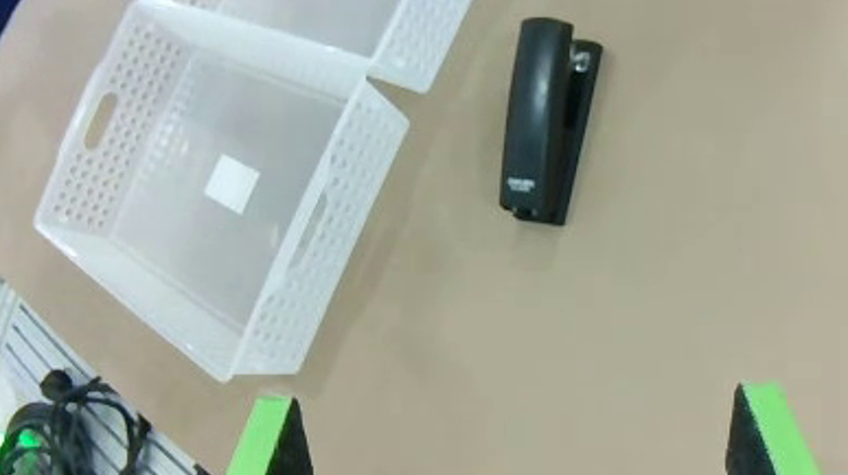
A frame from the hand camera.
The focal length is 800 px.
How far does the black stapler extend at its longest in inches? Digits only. 4.6
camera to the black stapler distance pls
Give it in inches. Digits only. 17.7
